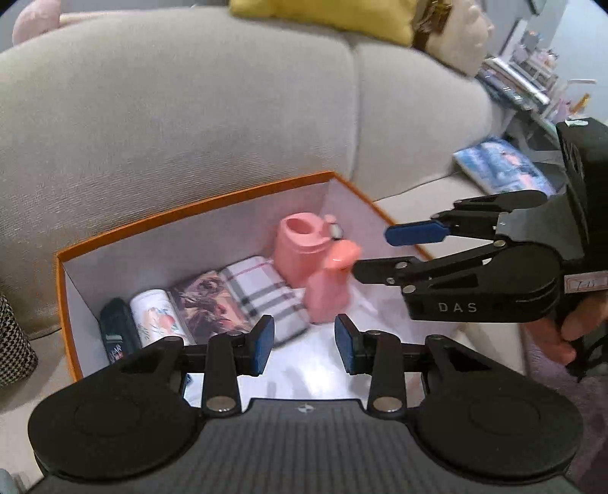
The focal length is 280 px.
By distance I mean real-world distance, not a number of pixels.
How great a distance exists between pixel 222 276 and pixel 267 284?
48mm

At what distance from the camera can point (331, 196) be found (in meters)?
0.33

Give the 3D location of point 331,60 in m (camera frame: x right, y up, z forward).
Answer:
(0.036, 0.271, 0.329)

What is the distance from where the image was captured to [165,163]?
254 mm

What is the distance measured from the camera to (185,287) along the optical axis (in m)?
0.26

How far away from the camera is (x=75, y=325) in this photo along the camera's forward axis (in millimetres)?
144

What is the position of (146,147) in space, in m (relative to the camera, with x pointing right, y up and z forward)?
(-0.156, 0.105, 0.233)

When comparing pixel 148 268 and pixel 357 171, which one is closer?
pixel 148 268

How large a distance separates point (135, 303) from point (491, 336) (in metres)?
0.46

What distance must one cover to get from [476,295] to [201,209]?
21.8cm

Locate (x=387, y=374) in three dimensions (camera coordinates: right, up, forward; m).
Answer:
(0.023, -0.034, 0.073)

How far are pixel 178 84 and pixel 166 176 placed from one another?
97 millimetres

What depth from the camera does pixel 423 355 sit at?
0.09m

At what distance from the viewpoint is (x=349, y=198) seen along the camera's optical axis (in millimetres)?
310

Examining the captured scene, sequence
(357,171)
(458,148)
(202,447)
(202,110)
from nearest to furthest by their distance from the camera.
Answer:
(202,447) → (202,110) → (357,171) → (458,148)

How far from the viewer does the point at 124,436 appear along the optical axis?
4.3cm

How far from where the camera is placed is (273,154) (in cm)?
33.6

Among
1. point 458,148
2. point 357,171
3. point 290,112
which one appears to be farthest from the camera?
point 458,148

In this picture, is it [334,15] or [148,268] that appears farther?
[334,15]

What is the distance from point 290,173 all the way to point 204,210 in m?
0.16

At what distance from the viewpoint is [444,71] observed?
510 mm

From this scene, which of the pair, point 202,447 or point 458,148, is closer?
point 202,447

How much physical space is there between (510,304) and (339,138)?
0.36 metres
